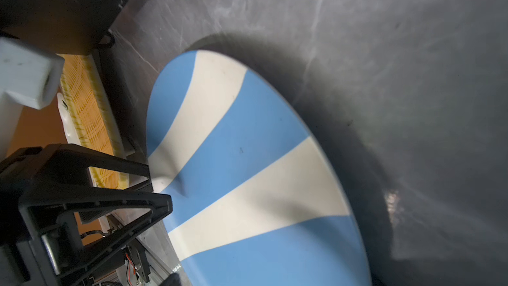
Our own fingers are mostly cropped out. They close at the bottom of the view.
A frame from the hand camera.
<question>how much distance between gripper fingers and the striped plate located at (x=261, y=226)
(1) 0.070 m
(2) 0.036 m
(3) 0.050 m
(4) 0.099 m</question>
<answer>(2)</answer>
